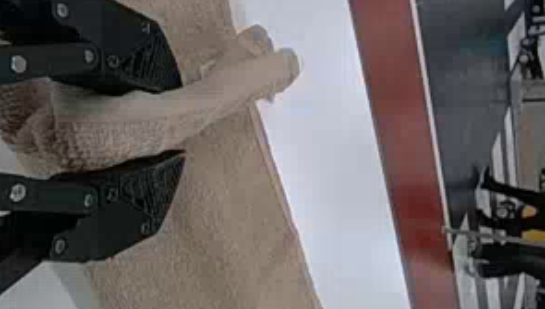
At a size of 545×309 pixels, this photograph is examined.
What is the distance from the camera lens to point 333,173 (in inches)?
16.96

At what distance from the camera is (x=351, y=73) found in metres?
0.449

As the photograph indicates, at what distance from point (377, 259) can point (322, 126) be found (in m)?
0.216

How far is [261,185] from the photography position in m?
0.335

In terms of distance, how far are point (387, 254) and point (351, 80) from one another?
9.69 inches

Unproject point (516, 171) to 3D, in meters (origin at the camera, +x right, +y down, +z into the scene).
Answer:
(3.869, 0.277, 5.952)

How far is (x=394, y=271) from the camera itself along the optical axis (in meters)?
0.560

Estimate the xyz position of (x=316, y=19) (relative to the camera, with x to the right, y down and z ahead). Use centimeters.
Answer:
(4.5, -13.7, 39.5)

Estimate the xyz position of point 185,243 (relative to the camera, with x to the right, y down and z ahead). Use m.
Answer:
(-0.058, 0.060, 0.285)

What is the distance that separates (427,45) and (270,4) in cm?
305.5

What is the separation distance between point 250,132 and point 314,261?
16.7 cm

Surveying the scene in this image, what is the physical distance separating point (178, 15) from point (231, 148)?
0.102 meters

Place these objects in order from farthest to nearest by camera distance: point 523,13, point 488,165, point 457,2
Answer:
1. point 523,13
2. point 488,165
3. point 457,2

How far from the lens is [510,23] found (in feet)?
18.875

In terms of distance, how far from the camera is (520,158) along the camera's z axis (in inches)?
240.09

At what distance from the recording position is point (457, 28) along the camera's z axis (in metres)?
3.619

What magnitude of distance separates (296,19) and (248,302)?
25.2cm

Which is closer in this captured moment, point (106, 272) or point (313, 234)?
point (106, 272)

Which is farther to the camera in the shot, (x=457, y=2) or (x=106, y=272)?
(x=457, y=2)

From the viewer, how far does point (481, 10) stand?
434.5cm

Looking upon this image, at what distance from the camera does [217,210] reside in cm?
30.2

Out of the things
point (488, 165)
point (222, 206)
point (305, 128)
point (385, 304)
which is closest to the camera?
point (222, 206)
